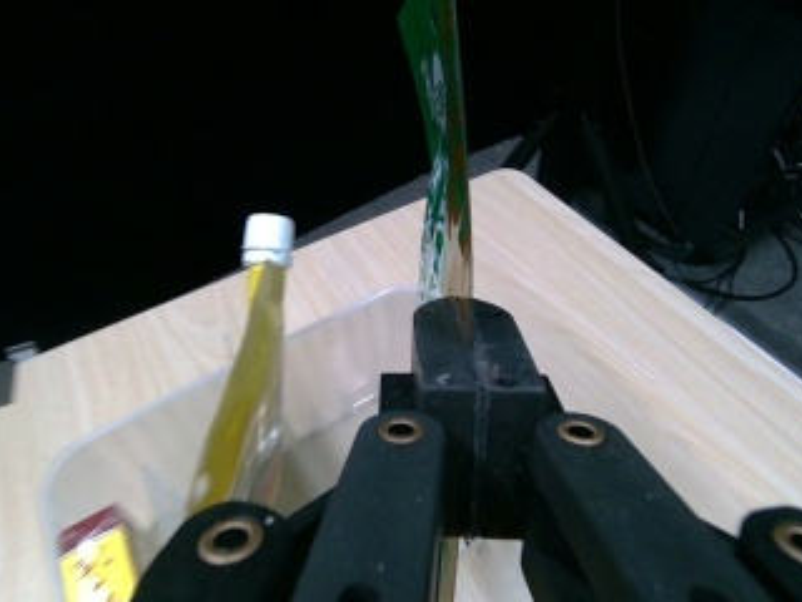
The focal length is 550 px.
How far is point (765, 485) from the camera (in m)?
0.346
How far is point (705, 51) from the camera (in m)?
1.139
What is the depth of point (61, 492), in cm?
27.4
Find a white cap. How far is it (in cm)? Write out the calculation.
Pixel: (266, 237)
Endpoints: (244, 240), (294, 240)
Span in the image = 294 − 244 = 50 px
Actual span ≈ 2.1 cm
Depth = focal length × actual span / span in the image = 550 × 2.1 / 50 = 23.1 cm
